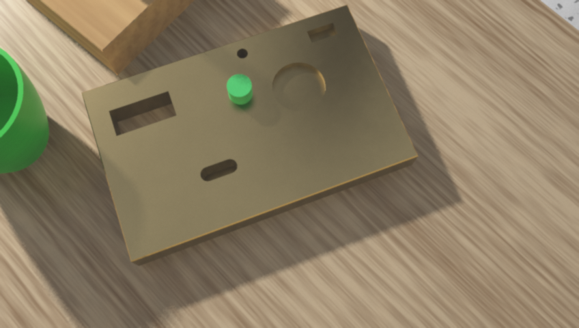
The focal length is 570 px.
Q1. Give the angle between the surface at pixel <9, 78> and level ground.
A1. 79°

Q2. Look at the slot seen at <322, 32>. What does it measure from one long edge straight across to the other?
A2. 0.7 centimeters

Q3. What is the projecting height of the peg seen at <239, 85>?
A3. 0.9 centimeters

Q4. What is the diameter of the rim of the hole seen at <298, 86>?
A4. 2.6 centimeters

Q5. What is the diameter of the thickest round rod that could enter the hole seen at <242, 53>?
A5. 0.5 centimeters

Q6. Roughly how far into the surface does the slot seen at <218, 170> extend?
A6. 1.2 centimeters

